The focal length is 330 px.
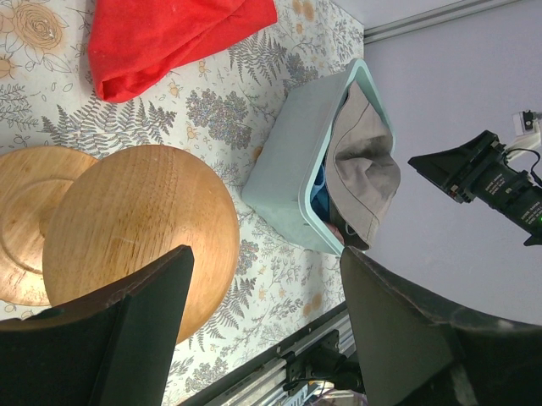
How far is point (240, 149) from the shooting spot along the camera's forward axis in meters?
0.532

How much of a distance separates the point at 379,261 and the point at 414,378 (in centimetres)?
92.0

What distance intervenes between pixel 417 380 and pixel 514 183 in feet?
1.612

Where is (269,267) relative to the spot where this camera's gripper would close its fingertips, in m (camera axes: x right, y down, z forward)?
(-0.003, 0.092, 0.453)

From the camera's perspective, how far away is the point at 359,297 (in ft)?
0.382

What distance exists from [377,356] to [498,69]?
862 mm

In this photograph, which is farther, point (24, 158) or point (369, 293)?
point (24, 158)

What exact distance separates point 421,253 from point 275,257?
0.466 metres

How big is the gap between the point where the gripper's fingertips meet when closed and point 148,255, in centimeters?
6.1

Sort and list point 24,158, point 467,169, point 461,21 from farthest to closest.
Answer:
point 461,21, point 467,169, point 24,158

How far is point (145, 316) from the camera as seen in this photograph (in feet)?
0.305

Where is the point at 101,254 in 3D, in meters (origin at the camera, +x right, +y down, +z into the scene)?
(-0.081, 0.022, 0.154)

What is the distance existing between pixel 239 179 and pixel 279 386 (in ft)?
1.367

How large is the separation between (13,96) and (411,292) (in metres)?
0.374

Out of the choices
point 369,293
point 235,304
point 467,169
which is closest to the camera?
point 369,293

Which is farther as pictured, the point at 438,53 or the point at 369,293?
the point at 438,53

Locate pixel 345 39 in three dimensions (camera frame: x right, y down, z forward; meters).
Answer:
(0.174, -0.403, 0.783)

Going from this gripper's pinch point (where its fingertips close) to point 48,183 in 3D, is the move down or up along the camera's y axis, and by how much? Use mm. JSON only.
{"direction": "up", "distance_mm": 41}

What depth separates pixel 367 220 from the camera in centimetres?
51.1

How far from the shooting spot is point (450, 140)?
801 millimetres

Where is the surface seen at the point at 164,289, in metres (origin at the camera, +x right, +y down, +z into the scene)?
(-0.036, 0.028, 0.110)

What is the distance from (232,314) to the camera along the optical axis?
53.5 centimetres

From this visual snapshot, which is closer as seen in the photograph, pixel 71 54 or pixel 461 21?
pixel 71 54

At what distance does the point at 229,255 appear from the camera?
21.3 centimetres

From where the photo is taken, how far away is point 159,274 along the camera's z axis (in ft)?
0.346

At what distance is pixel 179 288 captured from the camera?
0.126 m

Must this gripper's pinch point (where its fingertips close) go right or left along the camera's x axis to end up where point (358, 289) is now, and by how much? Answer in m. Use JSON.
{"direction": "right", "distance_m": 0.034}
